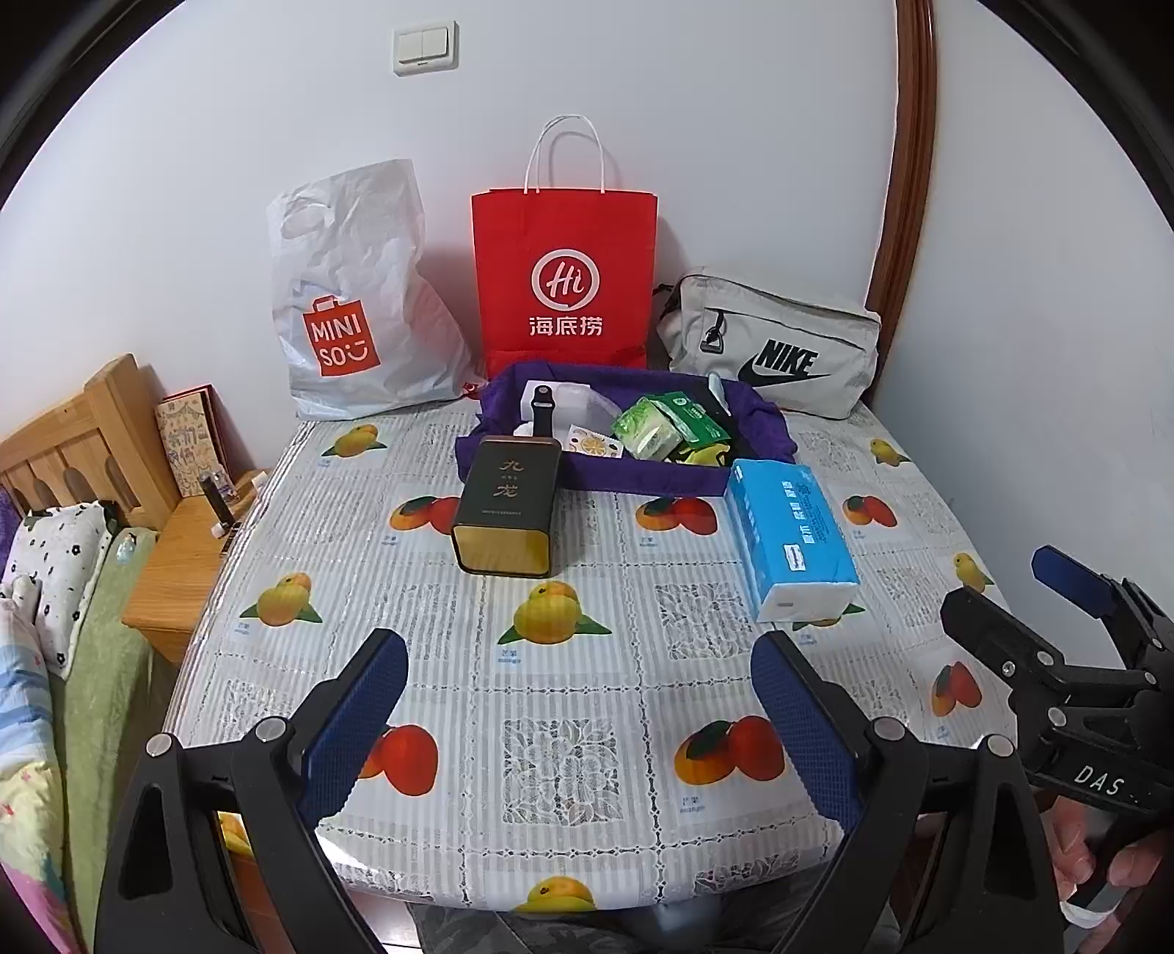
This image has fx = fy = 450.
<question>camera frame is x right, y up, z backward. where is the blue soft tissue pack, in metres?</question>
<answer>(0.179, -0.025, -0.347)</answer>
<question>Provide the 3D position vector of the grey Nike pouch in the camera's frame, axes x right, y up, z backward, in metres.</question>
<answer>(0.281, 0.231, -0.562)</answer>
